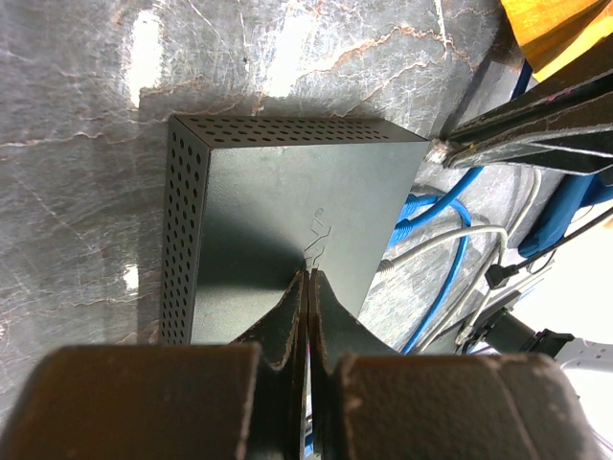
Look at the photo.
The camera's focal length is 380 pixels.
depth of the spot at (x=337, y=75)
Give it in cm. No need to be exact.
14 cm from the camera.

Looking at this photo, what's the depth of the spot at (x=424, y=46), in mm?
The depth is 160 mm.

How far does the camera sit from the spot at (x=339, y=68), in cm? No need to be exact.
The spot at (x=339, y=68) sits about 14 cm away.

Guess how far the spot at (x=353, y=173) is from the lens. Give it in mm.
It's roughly 135 mm from the lens.

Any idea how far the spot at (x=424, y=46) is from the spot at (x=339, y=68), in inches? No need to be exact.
The distance is about 2 in.

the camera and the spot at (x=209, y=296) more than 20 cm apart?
No

